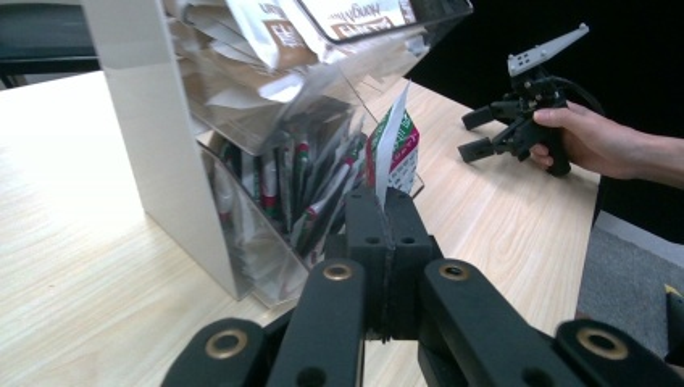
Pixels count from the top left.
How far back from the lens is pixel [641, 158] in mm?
375

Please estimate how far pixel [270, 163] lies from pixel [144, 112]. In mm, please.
79

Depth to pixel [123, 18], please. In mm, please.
172

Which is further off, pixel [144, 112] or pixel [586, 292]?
pixel [586, 292]

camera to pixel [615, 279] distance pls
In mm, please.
1365

